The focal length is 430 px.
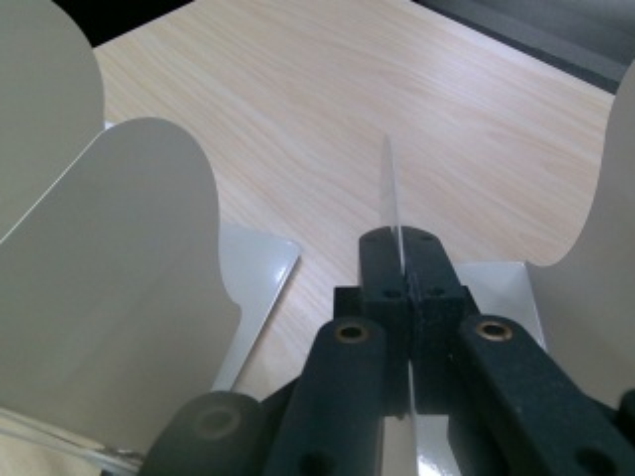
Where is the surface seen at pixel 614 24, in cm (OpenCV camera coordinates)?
(98.5, -71.0, 133.7)

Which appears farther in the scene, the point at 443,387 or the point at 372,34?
the point at 372,34

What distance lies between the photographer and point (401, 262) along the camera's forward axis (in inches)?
3.79

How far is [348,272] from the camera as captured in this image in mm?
271

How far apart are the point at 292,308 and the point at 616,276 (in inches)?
6.69

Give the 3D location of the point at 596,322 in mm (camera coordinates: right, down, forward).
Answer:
(129, 39, 188)

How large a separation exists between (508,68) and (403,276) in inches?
13.98

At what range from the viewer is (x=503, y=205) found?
0.950 feet

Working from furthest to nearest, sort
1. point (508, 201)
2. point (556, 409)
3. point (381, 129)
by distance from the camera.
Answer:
point (381, 129) → point (508, 201) → point (556, 409)

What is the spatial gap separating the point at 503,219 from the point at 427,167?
0.07 m

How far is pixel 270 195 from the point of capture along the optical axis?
0.31 metres

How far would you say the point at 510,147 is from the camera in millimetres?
318

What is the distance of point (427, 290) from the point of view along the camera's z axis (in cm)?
8.2

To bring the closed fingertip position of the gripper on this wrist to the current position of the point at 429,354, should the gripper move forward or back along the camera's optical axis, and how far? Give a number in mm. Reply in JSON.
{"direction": "back", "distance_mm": 30}

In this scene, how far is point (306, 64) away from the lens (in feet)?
1.29

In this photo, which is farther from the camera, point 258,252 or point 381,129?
point 381,129

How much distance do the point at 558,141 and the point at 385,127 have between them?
0.441ft

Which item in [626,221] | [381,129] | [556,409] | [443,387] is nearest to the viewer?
[556,409]

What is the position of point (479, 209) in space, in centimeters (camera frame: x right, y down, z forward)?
(11.2, -2.0, 28.9)

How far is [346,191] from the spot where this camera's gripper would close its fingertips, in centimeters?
20.1

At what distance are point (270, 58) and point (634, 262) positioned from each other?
0.34 m

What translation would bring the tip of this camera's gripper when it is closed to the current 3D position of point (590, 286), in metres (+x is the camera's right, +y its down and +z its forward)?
(0.110, 0.017, 0.081)

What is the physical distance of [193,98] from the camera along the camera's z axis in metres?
0.38

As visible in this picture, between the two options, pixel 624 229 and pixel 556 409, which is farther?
pixel 624 229

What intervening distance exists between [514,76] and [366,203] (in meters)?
0.19

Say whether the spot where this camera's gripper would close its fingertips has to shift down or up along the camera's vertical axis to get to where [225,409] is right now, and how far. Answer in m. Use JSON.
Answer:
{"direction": "down", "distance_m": 0.017}

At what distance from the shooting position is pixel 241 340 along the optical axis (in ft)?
0.83
